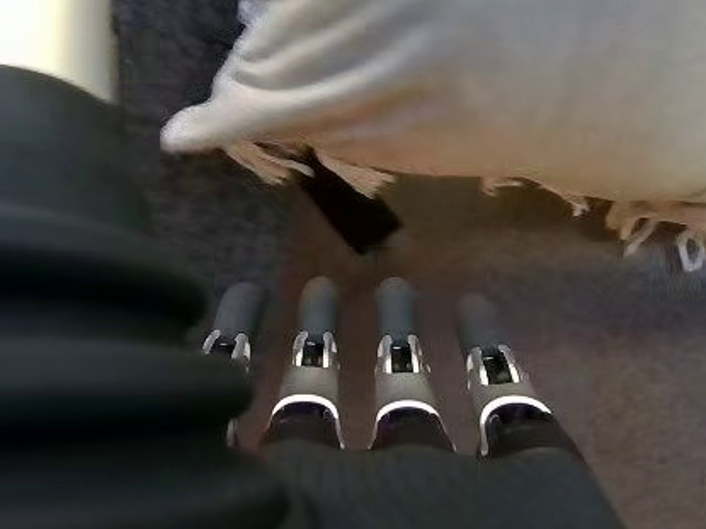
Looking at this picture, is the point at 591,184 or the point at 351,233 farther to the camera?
the point at 351,233

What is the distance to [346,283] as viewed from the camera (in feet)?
1.814

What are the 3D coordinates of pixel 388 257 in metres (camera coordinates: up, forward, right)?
(0.007, 0.520, 0.034)

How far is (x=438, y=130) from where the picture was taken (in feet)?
0.790

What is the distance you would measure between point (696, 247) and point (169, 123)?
0.346 metres

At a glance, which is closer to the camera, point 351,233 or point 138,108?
point 138,108

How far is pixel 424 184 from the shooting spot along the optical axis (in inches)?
19.57

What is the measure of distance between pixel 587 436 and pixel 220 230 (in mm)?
310

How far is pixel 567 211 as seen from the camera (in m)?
0.420

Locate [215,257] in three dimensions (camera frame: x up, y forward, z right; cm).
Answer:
(0.4, 30.2, -7.9)

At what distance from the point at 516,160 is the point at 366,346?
1.024ft

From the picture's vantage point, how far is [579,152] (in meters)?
0.271

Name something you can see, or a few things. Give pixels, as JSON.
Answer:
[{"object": "cushion", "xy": [584, 0]}]

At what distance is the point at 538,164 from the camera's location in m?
0.278

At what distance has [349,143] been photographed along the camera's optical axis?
0.243 m

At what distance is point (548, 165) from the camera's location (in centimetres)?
28.1

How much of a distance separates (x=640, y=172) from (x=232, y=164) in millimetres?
223

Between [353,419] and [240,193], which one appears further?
[353,419]
